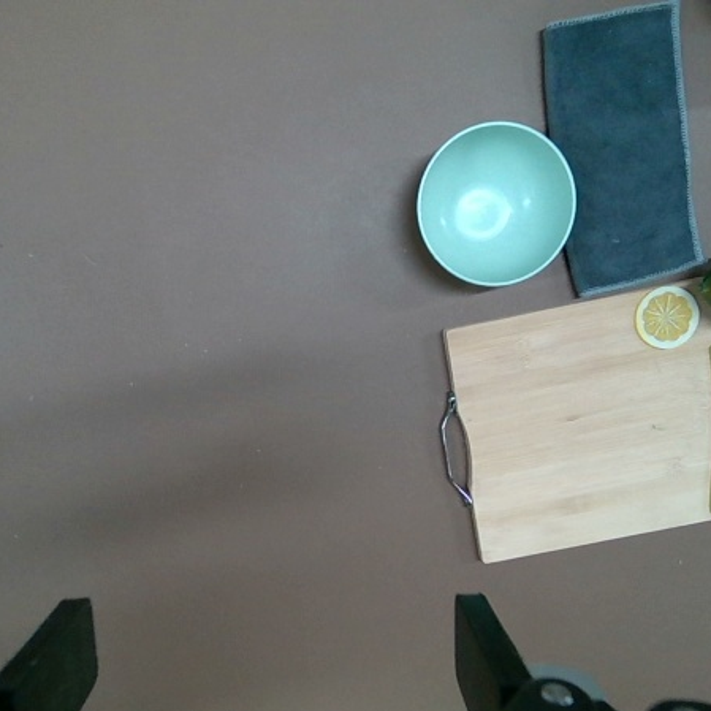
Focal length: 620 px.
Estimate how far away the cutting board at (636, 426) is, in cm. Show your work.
Real size ≈ 23.4 cm
Opposite edges: (613, 297), (655, 529)
Apparent size = √((655 - 613)² + (529 - 297)²) = 236 px
Depth = focal length · real size / apparent size = 620 · 23.4 / 236 = 61.5 cm
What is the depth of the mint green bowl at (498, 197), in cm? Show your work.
Real size ≈ 13.0 cm
Opposite edges: (425, 239), (567, 168)
Apparent size = √((567 - 425)² + (239 - 168)²) = 159 px
Depth = focal length · real size / apparent size = 620 · 13.0 / 159 = 50.7 cm
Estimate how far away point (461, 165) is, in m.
0.534
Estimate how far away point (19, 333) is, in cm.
57.5
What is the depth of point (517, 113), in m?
0.547
